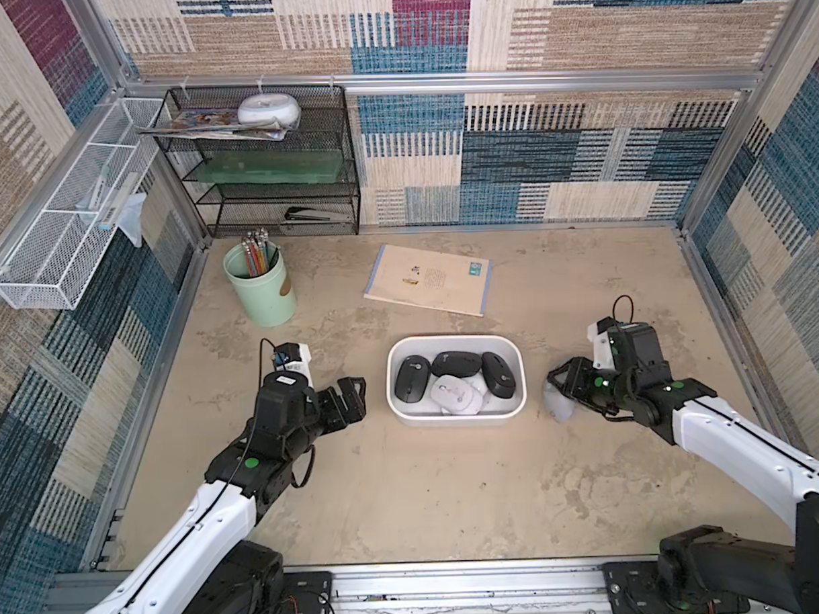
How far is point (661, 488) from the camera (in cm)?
85.3
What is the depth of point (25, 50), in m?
0.733
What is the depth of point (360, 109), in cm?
102.4
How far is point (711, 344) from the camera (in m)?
1.031
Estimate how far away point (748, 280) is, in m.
1.050
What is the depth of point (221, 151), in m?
1.090
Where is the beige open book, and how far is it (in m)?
(402, 275), 1.129 m
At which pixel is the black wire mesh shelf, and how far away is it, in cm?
(304, 182), 94.9 cm
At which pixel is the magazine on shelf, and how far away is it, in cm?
(213, 123), 93.4 cm
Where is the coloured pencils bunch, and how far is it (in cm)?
(259, 254), 97.5 cm
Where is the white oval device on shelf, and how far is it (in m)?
(283, 109), 0.896 m
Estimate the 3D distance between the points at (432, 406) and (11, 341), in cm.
64.1
